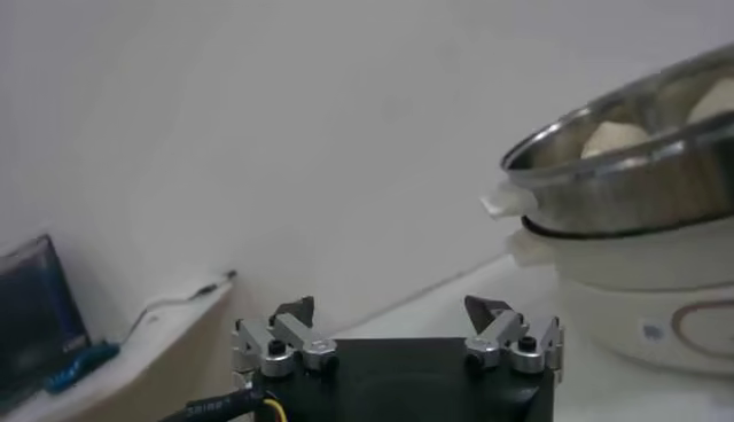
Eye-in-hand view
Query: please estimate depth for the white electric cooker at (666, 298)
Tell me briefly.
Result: Approximately 11.9 in.
